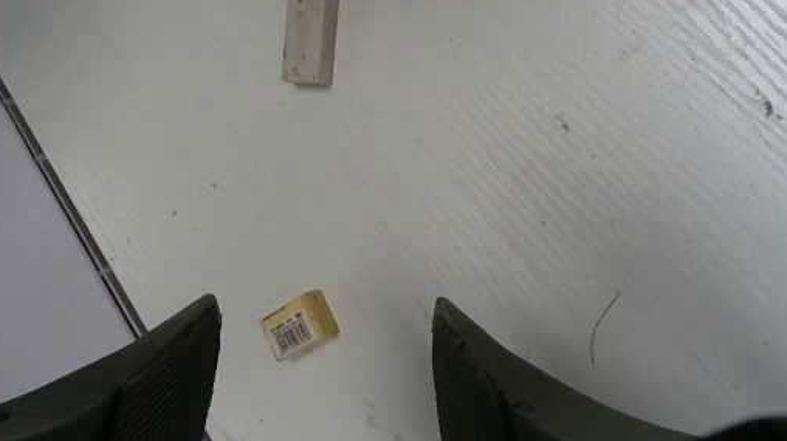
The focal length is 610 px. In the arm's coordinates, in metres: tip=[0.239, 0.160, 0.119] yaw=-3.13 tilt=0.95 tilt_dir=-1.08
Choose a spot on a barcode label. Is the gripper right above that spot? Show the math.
Barcode label: at (293, 333)
Where the gripper would land: (482, 267)
Offset right in the image ~ -0.085 m
Offset up in the image ~ -0.037 m
Image right, in the arm's axes = (cos(yaw), sin(yaw)) = (cos(-3.13), sin(-3.13)) = (-1.000, -0.012)
Image up, in the arm's axes = (-sin(yaw), cos(yaw)) = (0.012, -1.000)
Move = offset right * image right + offset up * image up = -0.085 * (-1.000, -0.012) + (-0.037) * (0.012, -1.000) = (0.085, 0.038) m
Goal = tip + move = (0.239, 0.160) + (0.085, 0.038) = (0.324, 0.198) m
Length of the move = sqrt(0.085**2 + 0.038**2) = 0.093 m
Lined up (within 0.02 m)? 0.093 >= 0.02, so no
